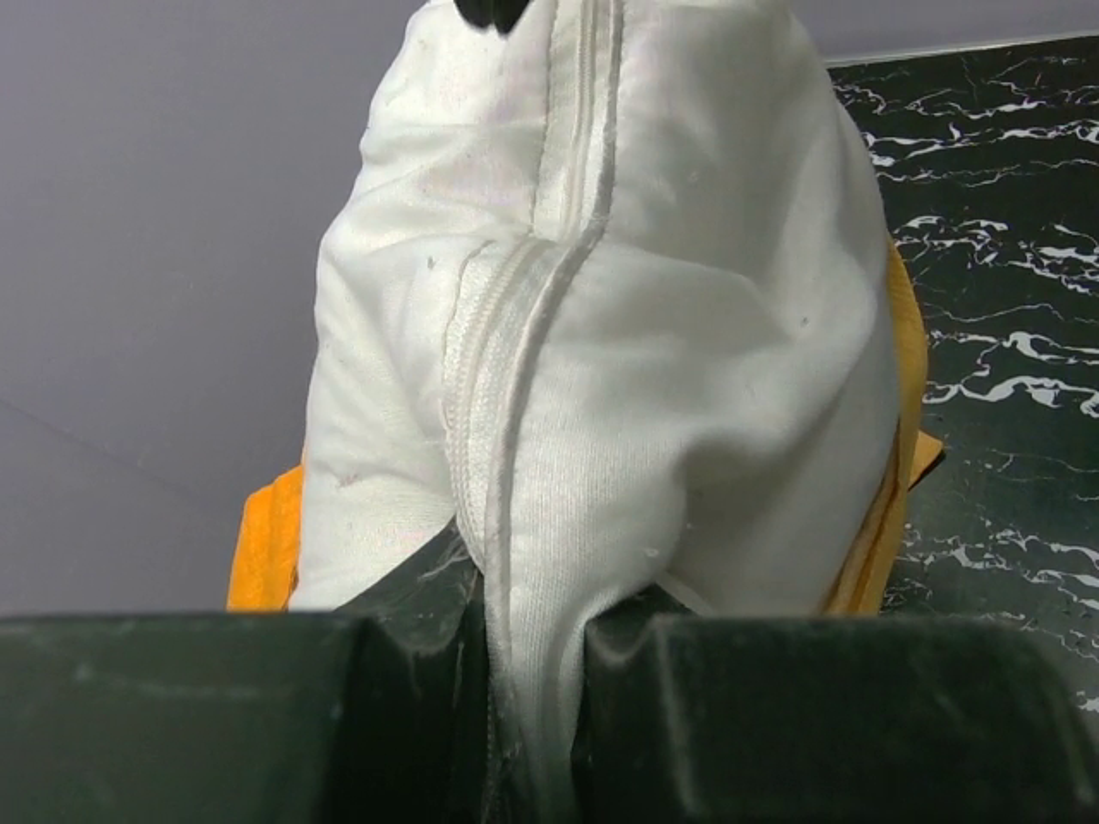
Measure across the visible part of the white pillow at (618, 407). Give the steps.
True span ≈ 13.5 cm
Opposite edges: (313, 383), (893, 429)
Apparent span = √((893 − 313)² + (429 − 383)²) = 582 px
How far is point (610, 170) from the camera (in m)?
0.12
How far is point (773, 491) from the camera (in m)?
0.12
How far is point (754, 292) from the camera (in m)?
0.13
